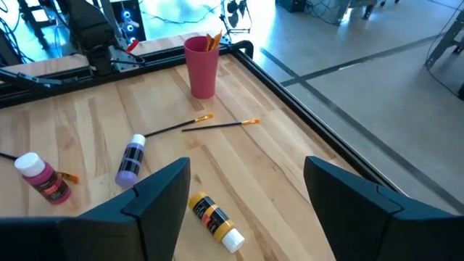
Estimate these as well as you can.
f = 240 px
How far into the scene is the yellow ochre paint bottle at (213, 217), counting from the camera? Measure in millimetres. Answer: That's 344mm.
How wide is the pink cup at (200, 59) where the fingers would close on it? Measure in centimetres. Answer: Looks like 6.6cm.
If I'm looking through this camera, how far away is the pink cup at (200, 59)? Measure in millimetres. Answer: About 495mm from the camera.
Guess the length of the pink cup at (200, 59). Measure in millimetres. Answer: around 139mm
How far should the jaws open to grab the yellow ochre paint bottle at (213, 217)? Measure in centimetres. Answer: My estimate is 3.2cm.
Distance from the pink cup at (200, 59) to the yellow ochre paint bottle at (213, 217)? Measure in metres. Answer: Close to 0.317m.
